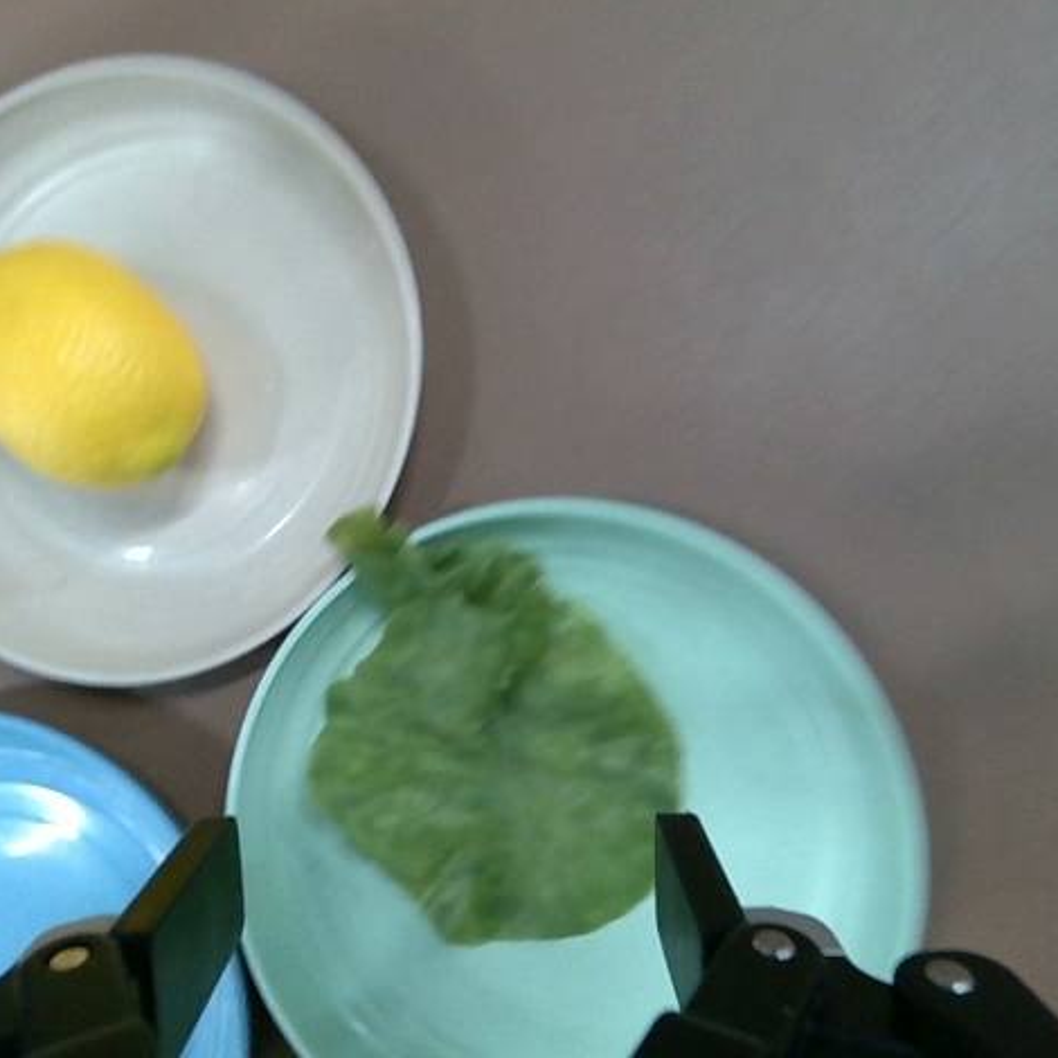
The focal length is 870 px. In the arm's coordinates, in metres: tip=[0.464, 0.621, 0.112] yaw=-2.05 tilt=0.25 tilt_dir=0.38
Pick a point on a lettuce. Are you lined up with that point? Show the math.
Lettuce: at (496, 752)
Going straight down, the gripper lands at: (524, 739)
Offset right in the picture: about -0.009 m
Offset up in the picture: about -0.005 m
Picture right, in the arm's axes = (cos(yaw), sin(yaw)) = (cos(-2.05), sin(-2.05)) = (-0.461, -0.887)
Picture up, in the arm's axes = (-sin(yaw), cos(yaw)) = (0.887, -0.461)
Move = offset right * picture right + offset up * picture up = -0.009 * (-0.461, -0.887) + (-0.005) * (0.887, -0.461) = (0.000, 0.010) m
New position = tip + move = (0.464, 0.621) + (0.000, 0.010) = (0.464, 0.631) m
Length of the move = sqrt(0.000^2 + 0.010^2) = 0.010 m
Lined up (within 0.02 m)? 0.010 < 0.02, so yes
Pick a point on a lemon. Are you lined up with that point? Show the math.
Lemon: at (73, 361)
Going straight down, the gripper lands at: (524, 739)
Offset right in the picture: about -0.113 m
Offset up in the picture: about 0.106 m
Picture right, in the arm's axes = (cos(yaw), sin(yaw)) = (cos(-2.05), sin(-2.05)) = (-0.461, -0.887)
Picture up, in the arm's axes = (-sin(yaw), cos(yaw)) = (0.887, -0.461)
Move = offset right * picture right + offset up * picture up = -0.113 * (-0.461, -0.887) + 0.106 * (0.887, -0.461) = (0.146, 0.051) m
New position = tip + move = (0.464, 0.621) + (0.146, 0.051) = (0.610, 0.672) m
Length of the move = sqrt(0.146^2 + 0.051^2) = 0.155 m
Lined up (within 0.02 m)? 0.155 >= 0.02, so no
